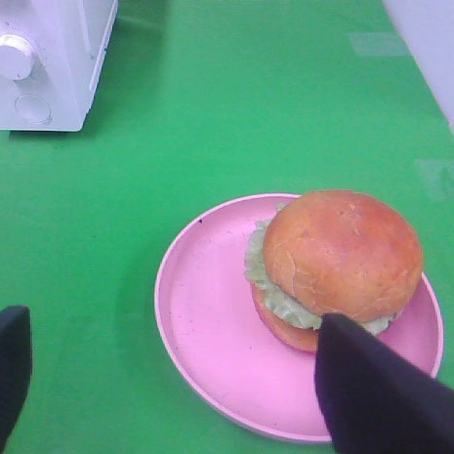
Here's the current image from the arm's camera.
- Are the gripper fingertips closer than 48 cm to the burger at pixel column 341, row 263?
- yes
- Give the lateral move that would center the gripper on the pink plate at pixel column 207, row 321.
- right: 2.2 cm
